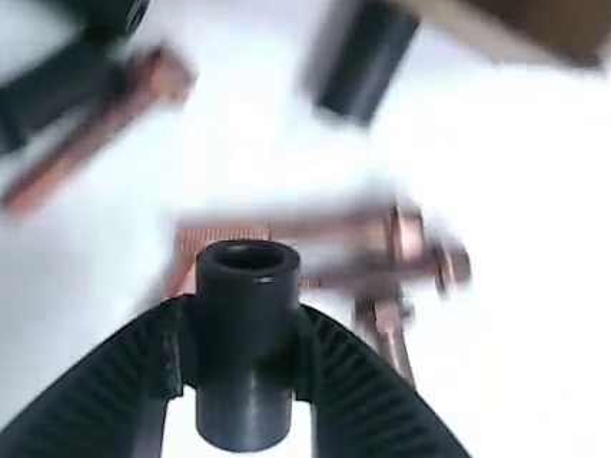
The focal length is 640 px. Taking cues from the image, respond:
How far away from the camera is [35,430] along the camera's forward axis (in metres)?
0.092

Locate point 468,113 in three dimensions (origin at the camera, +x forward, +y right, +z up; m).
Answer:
(0.197, 0.049, 0.034)

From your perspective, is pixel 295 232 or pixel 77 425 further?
pixel 295 232

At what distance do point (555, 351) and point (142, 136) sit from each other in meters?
0.154

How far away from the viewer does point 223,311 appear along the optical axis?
0.117 m

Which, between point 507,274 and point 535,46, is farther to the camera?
point 507,274

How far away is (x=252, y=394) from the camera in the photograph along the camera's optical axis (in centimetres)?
12.2

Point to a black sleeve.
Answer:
(246, 271)

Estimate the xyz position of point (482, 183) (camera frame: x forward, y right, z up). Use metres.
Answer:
(0.204, 0.055, 0.014)

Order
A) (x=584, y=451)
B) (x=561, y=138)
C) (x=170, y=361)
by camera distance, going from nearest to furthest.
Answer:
(x=170, y=361) → (x=561, y=138) → (x=584, y=451)

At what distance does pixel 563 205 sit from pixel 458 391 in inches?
2.83

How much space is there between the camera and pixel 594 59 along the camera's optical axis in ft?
0.455

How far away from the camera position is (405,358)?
217 mm

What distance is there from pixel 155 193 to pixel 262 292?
0.095 metres

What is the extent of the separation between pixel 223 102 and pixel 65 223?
64mm

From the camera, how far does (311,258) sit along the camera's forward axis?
208mm

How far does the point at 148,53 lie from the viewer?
183 mm

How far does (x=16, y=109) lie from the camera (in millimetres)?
176
